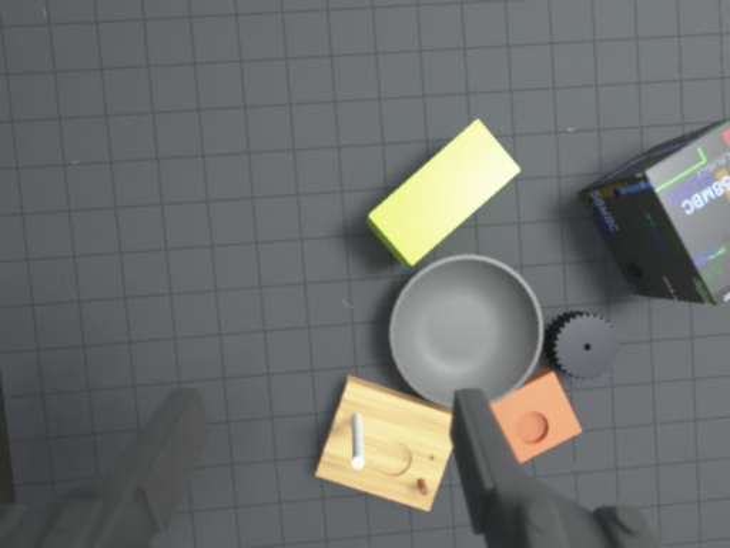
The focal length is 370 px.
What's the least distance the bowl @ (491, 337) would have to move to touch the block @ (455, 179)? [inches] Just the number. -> 0.4
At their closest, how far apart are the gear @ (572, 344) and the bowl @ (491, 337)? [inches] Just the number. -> 0.6
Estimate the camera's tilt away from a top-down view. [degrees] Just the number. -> 3
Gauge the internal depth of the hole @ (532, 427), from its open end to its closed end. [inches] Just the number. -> 0.2
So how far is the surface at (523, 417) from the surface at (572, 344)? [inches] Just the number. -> 2.7
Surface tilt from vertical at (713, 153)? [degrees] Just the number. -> 90
